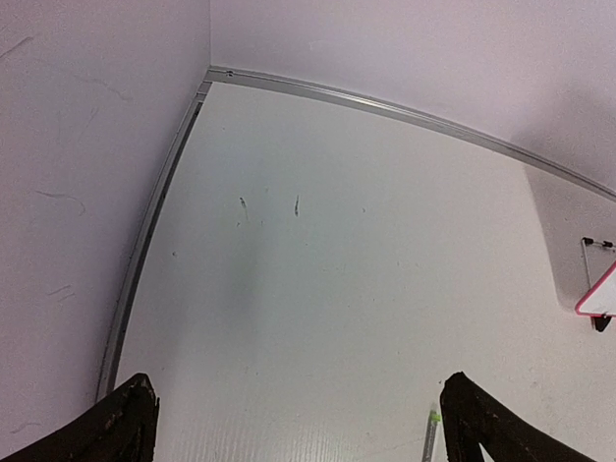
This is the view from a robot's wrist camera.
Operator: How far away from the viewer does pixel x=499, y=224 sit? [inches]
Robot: The depth is 17 inches.
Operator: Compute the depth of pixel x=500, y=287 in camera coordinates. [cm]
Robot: Roughly 39 centimetres.
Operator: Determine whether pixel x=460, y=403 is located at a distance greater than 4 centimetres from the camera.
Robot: Yes.
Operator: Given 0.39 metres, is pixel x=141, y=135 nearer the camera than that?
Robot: Yes.
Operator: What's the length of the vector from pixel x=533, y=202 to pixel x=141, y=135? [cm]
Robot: Around 58 centimetres.
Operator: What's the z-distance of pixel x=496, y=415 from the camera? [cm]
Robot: 7 centimetres.
